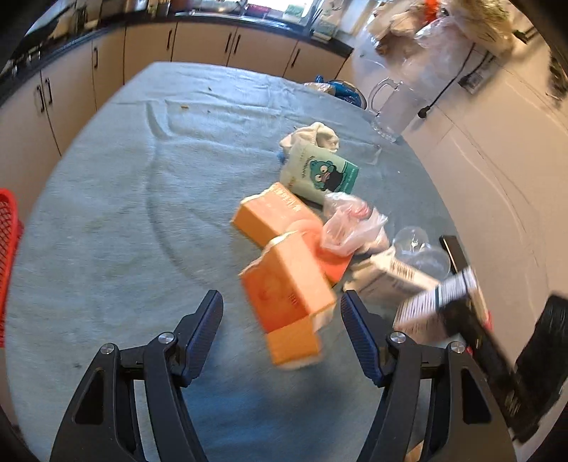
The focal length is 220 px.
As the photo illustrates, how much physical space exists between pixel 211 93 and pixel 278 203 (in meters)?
0.269

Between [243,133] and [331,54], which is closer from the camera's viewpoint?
[243,133]

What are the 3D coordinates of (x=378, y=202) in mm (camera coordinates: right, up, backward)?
(140, 50, -293)

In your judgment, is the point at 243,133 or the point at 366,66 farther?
the point at 366,66

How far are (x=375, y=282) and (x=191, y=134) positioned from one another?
261 mm

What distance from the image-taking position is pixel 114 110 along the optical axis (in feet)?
0.687

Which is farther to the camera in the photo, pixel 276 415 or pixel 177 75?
pixel 177 75

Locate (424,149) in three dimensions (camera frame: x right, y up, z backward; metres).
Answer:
(0.489, 0.301, -0.591)

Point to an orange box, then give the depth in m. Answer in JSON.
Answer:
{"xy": [287, 295], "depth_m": 0.139}

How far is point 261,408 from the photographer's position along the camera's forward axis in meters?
0.121

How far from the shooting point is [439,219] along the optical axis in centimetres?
35.9

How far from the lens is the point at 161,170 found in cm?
19.2

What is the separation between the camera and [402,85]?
35.9cm

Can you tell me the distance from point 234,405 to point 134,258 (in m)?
0.134

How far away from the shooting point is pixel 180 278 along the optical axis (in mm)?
151

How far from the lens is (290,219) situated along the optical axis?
0.186 metres

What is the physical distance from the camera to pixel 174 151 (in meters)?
0.209

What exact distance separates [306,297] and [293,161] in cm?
13.8
